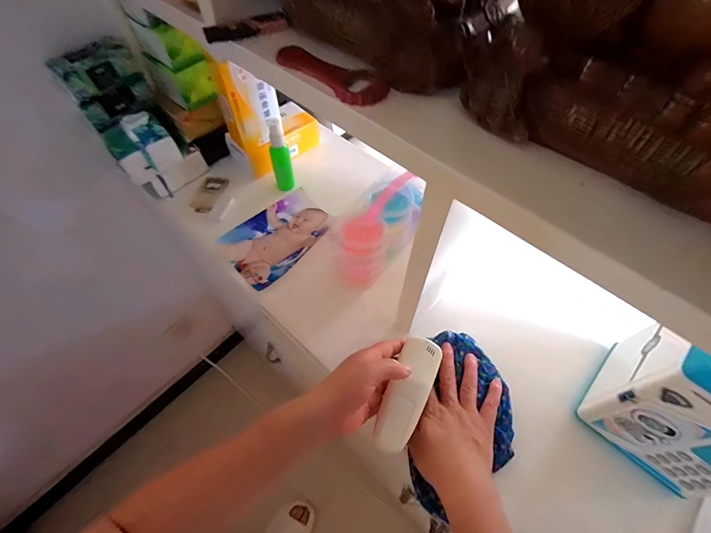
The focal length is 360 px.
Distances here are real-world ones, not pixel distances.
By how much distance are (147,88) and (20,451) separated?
40.89 inches

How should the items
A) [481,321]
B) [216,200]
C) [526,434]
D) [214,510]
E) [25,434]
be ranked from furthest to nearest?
1. [25,434]
2. [216,200]
3. [481,321]
4. [526,434]
5. [214,510]

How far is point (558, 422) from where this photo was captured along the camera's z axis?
424 millimetres

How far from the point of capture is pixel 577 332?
0.489m

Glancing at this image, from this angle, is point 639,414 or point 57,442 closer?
point 639,414

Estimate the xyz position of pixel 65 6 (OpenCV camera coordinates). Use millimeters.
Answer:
(-438, -393, 539)

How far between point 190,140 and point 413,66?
0.494m

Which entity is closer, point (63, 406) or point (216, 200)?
point (216, 200)

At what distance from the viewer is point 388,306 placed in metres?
0.547

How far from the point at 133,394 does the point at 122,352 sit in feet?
0.568

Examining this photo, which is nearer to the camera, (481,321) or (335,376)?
(335,376)

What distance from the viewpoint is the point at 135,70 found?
55.0cm

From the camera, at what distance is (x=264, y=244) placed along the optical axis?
1.902 feet

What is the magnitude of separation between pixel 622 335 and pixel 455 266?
0.769 ft

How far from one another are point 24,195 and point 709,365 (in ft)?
2.955

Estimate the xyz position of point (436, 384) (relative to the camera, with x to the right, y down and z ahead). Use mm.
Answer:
(102, 148, 447)

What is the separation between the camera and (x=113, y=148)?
1.799 feet

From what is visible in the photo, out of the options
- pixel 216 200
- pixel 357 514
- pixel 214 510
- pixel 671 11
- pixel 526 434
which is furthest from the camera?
pixel 357 514

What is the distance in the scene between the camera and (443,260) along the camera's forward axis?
0.528m

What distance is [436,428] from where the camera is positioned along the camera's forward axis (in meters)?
0.393

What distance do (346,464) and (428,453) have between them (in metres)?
1.052

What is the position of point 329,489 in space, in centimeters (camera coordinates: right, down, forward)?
(-9.3, 78.6, 125.8)

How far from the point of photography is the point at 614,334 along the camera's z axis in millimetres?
481
